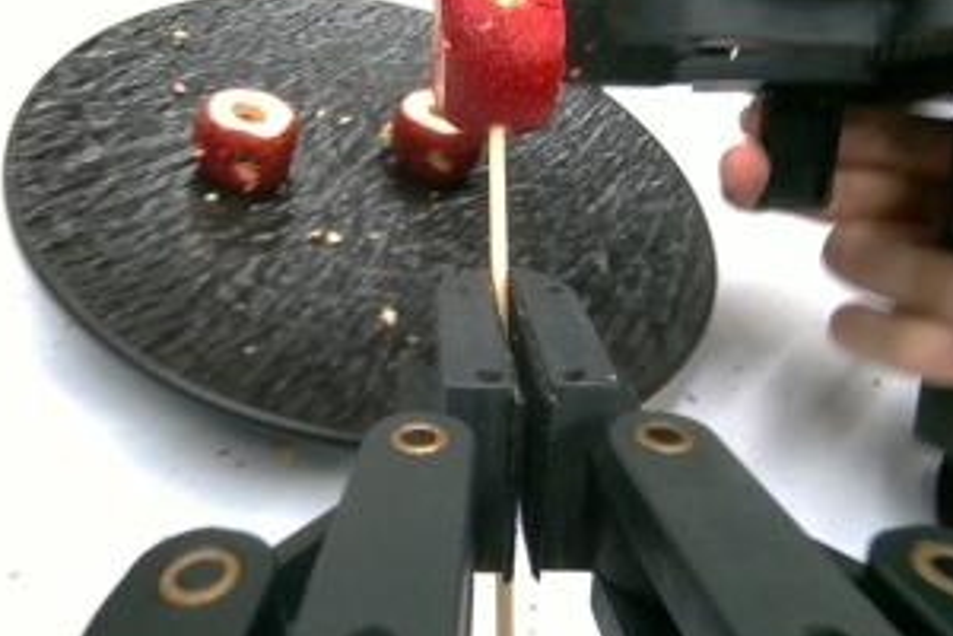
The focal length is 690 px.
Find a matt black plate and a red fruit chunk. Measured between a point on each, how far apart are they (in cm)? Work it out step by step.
Matt black plate: at (239, 306), depth ≈ 16.8 cm
Red fruit chunk: at (497, 52), depth ≈ 9.5 cm
Gap in the image plane ≈ 6.7 cm
Depth gap = 16.8 - 9.5 = 7.3 cm
Total distance = √(gap in the image plane² + depth gap²) = √(6.7² + 7.3²) = 9.9 cm
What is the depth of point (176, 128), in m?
0.212
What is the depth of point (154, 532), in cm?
14.1
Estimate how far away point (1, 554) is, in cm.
13.2
